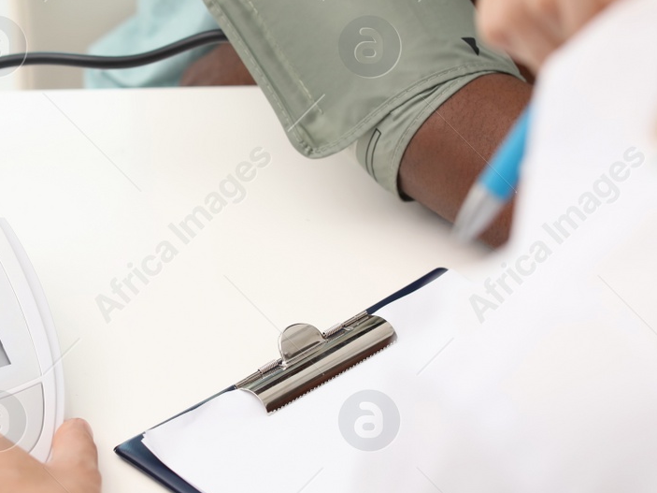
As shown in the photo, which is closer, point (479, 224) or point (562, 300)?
point (562, 300)

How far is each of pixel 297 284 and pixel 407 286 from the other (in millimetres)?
72

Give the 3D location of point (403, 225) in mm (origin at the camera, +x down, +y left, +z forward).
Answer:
(-15, -54, 865)

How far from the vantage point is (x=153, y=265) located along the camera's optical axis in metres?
0.79

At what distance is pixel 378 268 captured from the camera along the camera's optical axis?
32.0 inches

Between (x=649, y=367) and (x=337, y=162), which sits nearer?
(x=649, y=367)

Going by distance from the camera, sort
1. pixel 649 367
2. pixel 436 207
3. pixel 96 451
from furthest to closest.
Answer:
1. pixel 436 207
2. pixel 96 451
3. pixel 649 367

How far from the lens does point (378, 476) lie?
0.35 metres

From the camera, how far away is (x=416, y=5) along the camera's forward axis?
0.89 m

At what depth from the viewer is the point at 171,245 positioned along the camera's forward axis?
0.81 m

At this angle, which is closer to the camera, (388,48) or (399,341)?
(399,341)

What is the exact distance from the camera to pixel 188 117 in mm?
945

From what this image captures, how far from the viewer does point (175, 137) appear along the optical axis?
3.01 feet

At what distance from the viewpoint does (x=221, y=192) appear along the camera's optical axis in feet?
2.83

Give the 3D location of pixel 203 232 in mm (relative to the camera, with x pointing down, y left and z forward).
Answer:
(-10, 89, 824)

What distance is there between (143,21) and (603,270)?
3.03 ft

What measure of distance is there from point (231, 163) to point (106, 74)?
28 cm

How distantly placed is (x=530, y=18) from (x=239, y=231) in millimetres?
300

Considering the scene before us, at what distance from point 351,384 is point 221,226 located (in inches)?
7.6

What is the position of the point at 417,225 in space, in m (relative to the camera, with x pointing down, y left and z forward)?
(-0.02, -0.06, 0.87)

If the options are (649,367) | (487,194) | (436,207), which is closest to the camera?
(649,367)

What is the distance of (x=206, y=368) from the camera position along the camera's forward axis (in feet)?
2.35

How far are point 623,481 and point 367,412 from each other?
363 millimetres
